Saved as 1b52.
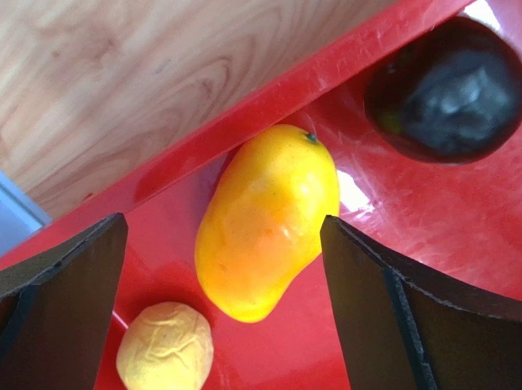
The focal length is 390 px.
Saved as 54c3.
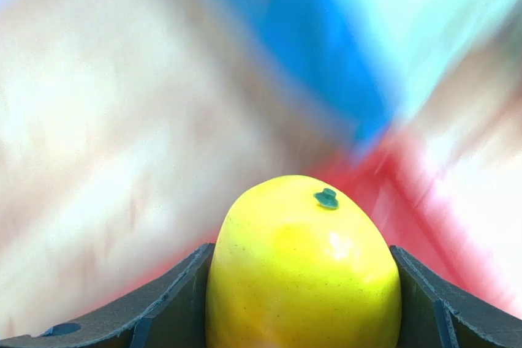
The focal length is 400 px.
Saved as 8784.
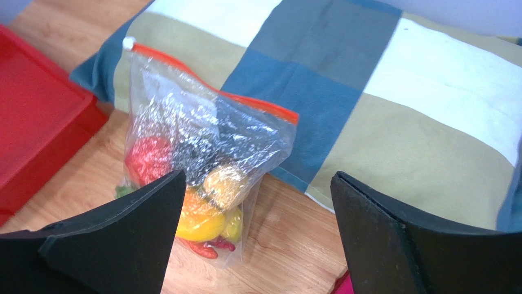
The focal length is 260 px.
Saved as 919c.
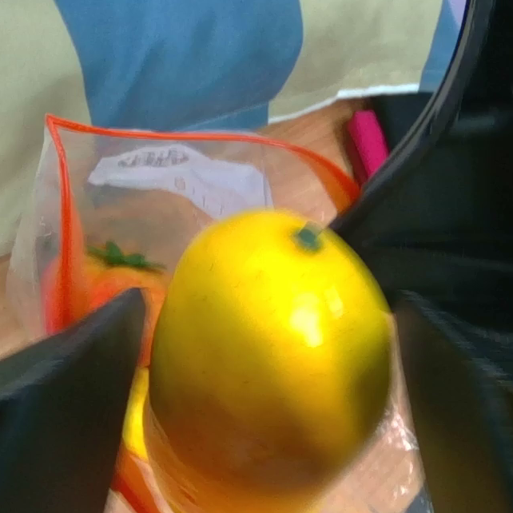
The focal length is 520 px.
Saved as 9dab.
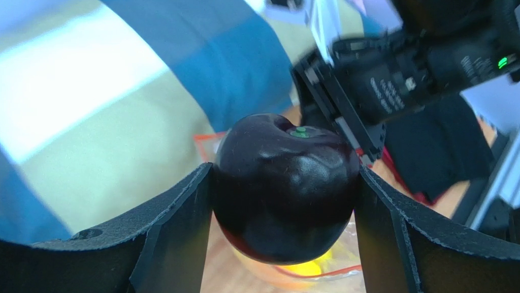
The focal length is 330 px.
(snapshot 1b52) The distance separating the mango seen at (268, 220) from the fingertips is 0.043 meters.
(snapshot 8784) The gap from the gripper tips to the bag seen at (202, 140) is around 0.184 meters.
